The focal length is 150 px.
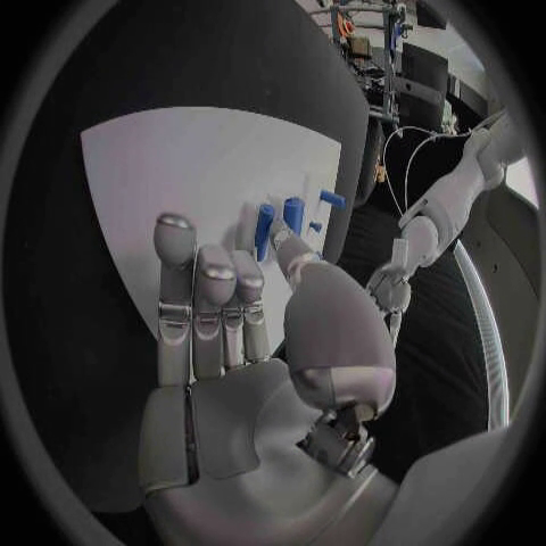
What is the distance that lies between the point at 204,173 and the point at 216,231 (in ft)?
0.140

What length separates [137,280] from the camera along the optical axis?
0.085 metres

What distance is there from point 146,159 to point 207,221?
2.44 inches

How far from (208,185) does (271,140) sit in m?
0.081

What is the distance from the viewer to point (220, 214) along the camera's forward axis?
0.414ft

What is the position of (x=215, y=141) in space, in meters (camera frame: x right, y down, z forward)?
(-0.041, -0.080, 0.096)

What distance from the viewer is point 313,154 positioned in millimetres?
207

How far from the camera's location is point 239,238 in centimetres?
15.5

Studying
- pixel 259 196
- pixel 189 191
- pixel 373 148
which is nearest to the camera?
pixel 189 191

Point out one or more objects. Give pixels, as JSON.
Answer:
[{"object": "upright blue peg", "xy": [264, 230]}]

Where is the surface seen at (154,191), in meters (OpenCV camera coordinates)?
(-0.074, -0.042, 0.077)

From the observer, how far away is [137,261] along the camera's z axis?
8.2cm

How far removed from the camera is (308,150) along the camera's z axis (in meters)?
0.195

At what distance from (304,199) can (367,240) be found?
67.39 inches

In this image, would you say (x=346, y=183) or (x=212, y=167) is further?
(x=346, y=183)

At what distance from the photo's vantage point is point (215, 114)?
8.7cm

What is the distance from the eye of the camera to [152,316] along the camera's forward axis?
10.3 centimetres

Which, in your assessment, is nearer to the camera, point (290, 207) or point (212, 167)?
point (212, 167)
